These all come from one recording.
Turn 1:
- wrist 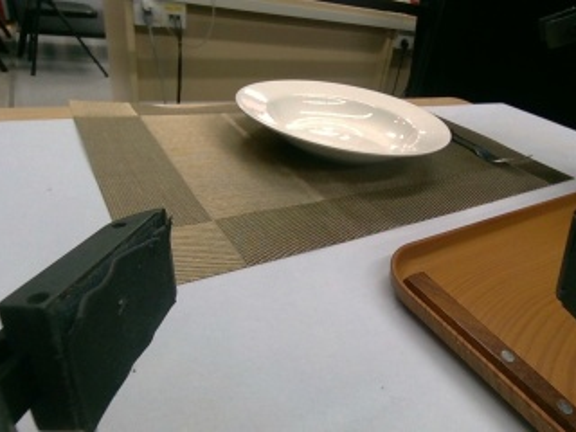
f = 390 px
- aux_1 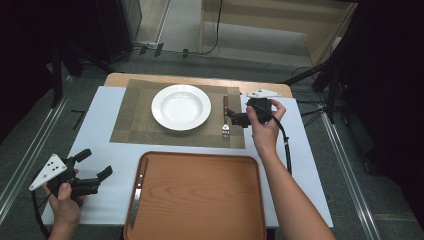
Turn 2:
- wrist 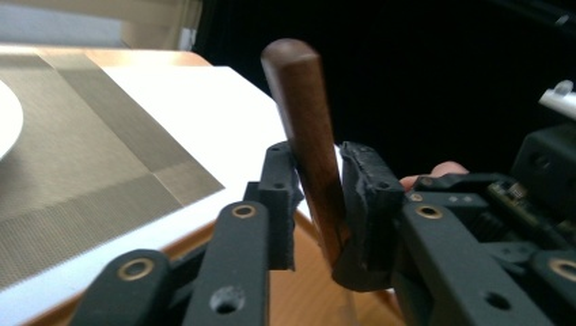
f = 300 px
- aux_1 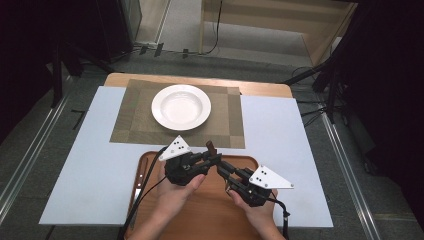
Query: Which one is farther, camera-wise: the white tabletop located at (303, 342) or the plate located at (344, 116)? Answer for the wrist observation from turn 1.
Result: the plate
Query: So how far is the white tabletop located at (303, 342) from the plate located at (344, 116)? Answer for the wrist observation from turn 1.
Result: roughly 32.8 centimeters
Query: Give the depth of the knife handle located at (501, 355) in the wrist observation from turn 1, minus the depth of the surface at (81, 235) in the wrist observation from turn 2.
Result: -4.6 centimeters
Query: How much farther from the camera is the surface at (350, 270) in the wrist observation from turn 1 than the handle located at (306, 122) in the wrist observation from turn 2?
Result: 13.0 centimeters
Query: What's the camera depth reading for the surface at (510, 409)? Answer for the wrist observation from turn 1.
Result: roughly 15.9 centimeters
